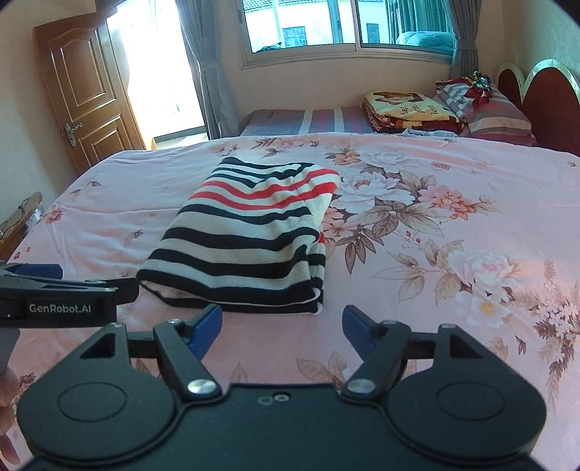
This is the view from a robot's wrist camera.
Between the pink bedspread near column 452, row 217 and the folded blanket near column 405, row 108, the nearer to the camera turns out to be the pink bedspread.
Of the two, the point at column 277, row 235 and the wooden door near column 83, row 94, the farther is the wooden door near column 83, row 94.
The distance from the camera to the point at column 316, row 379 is 21.6 cm.
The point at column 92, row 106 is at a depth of 155.5 cm.
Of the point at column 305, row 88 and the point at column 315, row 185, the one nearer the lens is the point at column 315, row 185.
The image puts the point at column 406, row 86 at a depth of 157.2 cm.
